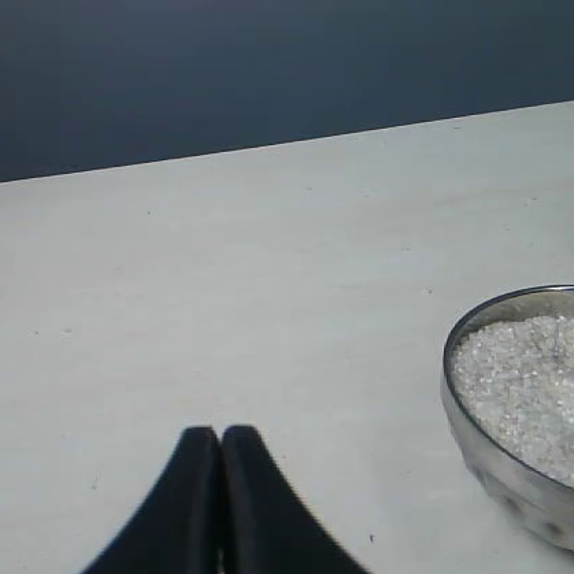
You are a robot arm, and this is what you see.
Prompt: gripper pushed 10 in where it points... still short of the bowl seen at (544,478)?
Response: no

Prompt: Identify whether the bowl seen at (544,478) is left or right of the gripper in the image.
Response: right

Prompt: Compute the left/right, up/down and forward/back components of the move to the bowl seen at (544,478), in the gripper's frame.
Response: right: 5.1 in, down: 3.5 in and forward: 5.0 in

